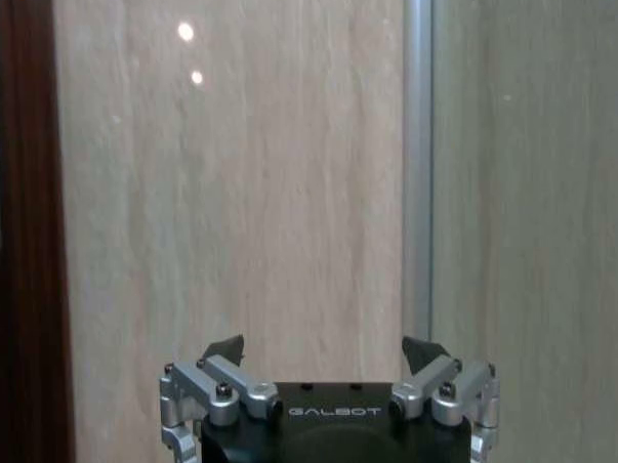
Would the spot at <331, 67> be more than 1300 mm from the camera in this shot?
no
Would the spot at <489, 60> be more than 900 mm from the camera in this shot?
no
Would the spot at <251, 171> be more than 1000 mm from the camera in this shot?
no
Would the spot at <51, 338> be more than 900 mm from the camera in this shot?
no
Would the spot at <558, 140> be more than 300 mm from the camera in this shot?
yes
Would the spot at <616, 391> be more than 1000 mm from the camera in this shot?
no
